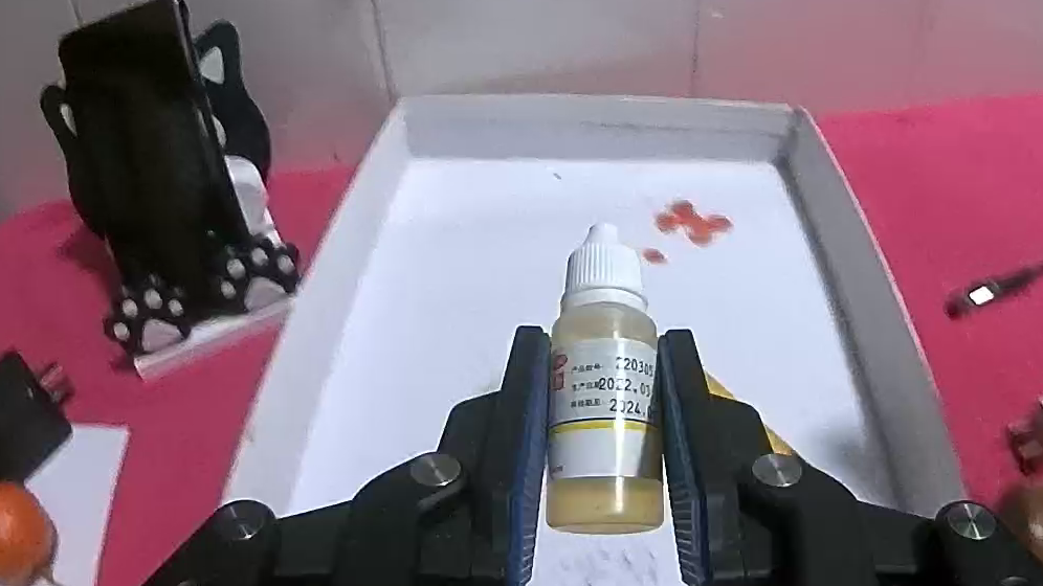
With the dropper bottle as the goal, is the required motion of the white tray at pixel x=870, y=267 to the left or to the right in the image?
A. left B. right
A.
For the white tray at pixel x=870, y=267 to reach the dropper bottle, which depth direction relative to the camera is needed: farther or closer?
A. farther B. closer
B.
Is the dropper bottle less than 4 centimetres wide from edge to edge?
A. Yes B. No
A.
